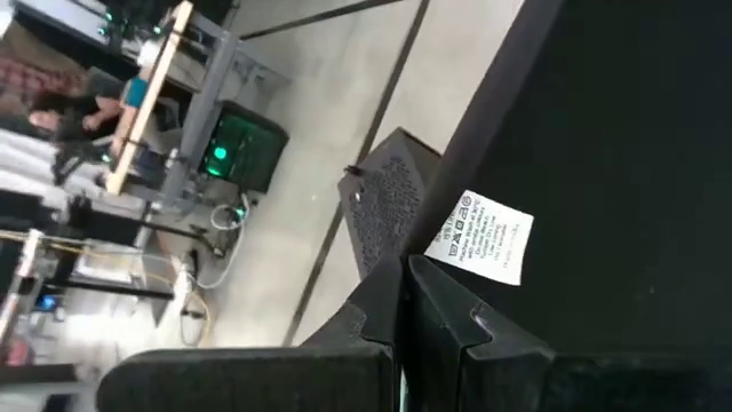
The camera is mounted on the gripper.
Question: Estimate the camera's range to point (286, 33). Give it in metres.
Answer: 3.28 m

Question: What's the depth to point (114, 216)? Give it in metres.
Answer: 2.73 m

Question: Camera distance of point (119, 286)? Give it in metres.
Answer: 2.79 m

